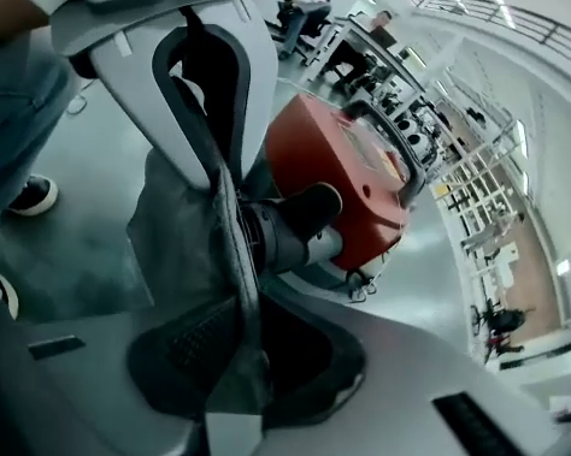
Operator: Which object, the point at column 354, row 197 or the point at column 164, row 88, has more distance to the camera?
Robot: I'd go with the point at column 354, row 197.
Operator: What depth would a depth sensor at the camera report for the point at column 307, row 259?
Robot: The camera is 15.8 cm from the point at column 307, row 259.
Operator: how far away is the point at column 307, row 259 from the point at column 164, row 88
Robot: They're about 15.4 cm apart.
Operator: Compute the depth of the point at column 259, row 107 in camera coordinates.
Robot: Roughly 8.9 cm.
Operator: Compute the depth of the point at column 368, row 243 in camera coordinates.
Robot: 17.2 cm, roughly.
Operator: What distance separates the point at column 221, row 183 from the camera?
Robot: Approximately 9.4 cm.
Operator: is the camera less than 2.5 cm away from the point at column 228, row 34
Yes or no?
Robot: no
